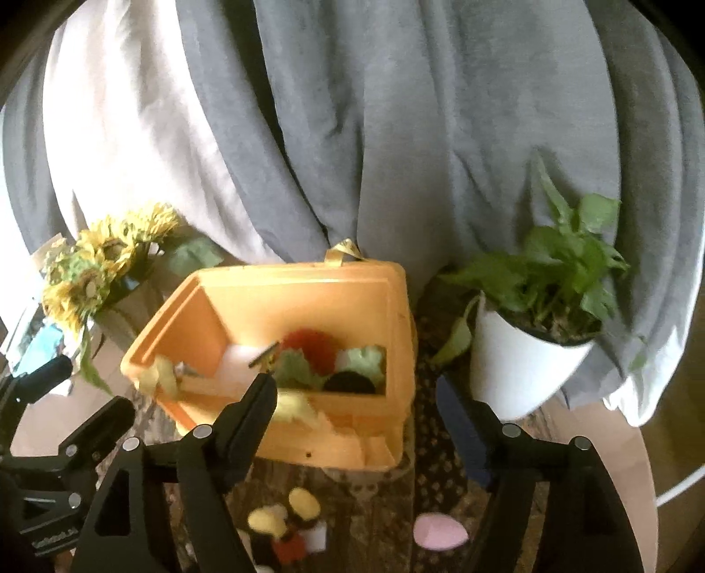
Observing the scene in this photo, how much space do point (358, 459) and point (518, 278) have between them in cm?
23.4

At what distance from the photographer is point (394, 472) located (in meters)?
0.253

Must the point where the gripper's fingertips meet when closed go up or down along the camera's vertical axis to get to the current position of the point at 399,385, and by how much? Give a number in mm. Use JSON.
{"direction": "down", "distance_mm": 21}

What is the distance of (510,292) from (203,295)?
0.377 meters

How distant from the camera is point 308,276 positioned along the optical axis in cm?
32.3

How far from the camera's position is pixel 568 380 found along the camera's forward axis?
0.276m

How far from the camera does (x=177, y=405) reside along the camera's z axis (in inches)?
9.81

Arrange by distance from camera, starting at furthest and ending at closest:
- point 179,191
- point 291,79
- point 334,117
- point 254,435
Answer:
point 179,191, point 334,117, point 291,79, point 254,435

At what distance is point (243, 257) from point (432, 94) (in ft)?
1.201

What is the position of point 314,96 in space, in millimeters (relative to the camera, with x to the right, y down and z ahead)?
(-46, -230, 237)

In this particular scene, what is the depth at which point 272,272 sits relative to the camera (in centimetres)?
32.8

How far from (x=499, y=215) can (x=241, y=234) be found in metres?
0.400

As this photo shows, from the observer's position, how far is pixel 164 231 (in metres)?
0.305

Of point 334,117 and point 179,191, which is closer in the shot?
point 334,117

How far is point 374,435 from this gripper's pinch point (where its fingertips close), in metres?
0.091

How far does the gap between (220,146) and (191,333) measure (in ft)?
0.837

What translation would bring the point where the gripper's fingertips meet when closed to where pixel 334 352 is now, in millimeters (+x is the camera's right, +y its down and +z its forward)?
(-29, 29, 223)

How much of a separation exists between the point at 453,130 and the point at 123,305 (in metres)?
0.498

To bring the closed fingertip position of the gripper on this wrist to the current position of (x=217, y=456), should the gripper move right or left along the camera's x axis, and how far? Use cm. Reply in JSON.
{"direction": "left", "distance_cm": 4.2}

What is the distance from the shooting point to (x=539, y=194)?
240mm

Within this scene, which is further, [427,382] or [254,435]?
[427,382]

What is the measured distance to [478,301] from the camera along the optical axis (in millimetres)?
246

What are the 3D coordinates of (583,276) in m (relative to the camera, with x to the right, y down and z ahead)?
(0.166, -0.020, 0.146)

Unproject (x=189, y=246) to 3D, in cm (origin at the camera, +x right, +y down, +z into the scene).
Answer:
(-25.1, -8.6, 34.8)

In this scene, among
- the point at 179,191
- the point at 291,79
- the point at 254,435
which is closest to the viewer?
the point at 254,435

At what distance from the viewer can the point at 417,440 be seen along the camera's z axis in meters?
0.281

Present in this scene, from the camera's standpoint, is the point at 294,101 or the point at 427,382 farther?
the point at 427,382
